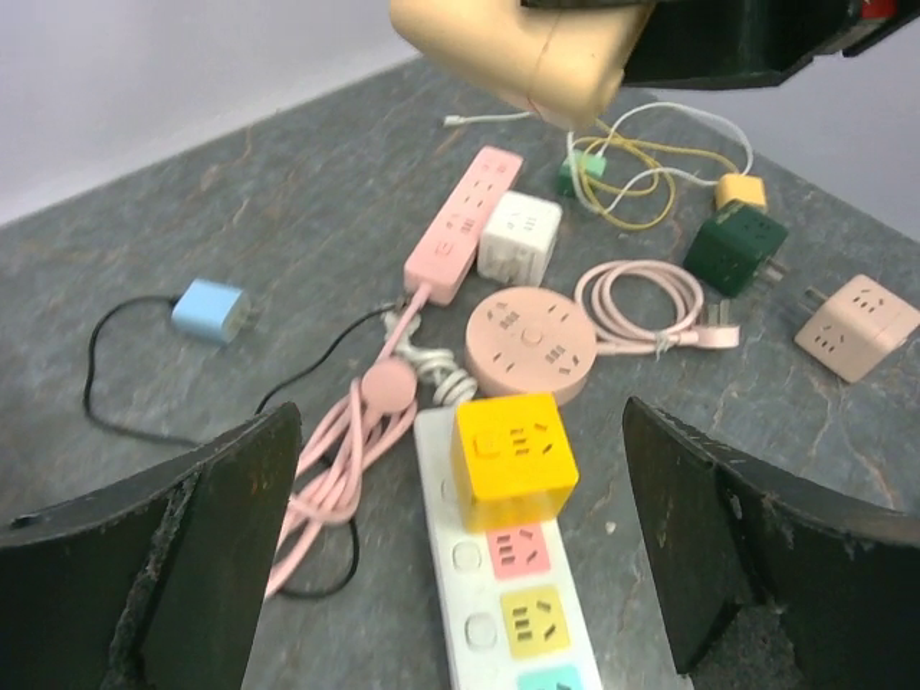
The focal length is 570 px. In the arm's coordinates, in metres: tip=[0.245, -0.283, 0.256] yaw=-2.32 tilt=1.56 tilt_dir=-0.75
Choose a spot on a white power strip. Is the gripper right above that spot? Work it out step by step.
White power strip: pixel (515, 631)
Spot straight below the gripper: (453, 618)
Gap right in the picture ≈ 0.035 m
Gap up in the picture ≈ -0.007 m
Picture right, in the arm's axes = (cos(yaw), sin(yaw)) = (cos(-2.32), sin(-2.32)) = (-0.681, -0.732)
Picture up, in the arm's axes = (-sin(yaw), cos(yaw)) = (0.732, -0.681)
Move = gap right · picture right + gap up · picture up = 0.035 · (-0.681, -0.732) + (-0.007) · (0.732, -0.681) = (-0.029, -0.021) m
New position = tip + move = (0.245, -0.283) + (-0.029, -0.021) = (0.216, -0.304) m
Length of the move = √((-0.029)² + (-0.021)²) = 0.036 m
Lined up (within 0.02 m)? 0.036 ≥ 0.02, so no
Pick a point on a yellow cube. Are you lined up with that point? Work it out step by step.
Yellow cube: pixel (512, 460)
Spot straight below the gripper: (453, 618)
Gap right in the picture ≈ 0.031 m
Gap up in the picture ≈ 0.065 m
Picture right, in the arm's axes = (cos(yaw), sin(yaw)) = (cos(-2.32), sin(-2.32)) = (-0.681, -0.732)
Picture up, in the arm's axes = (-sin(yaw), cos(yaw)) = (0.732, -0.681)
Move = gap right · picture right + gap up · picture up = 0.031 · (-0.681, -0.732) + 0.065 · (0.732, -0.681) = (0.026, -0.067) m
New position = tip + move = (0.245, -0.283) + (0.026, -0.067) = (0.271, -0.350) m
Length of the move = √(0.026² + (-0.067)²) = 0.072 m
Lined up (within 0.02 m)? 0.072 ≥ 0.02, so no
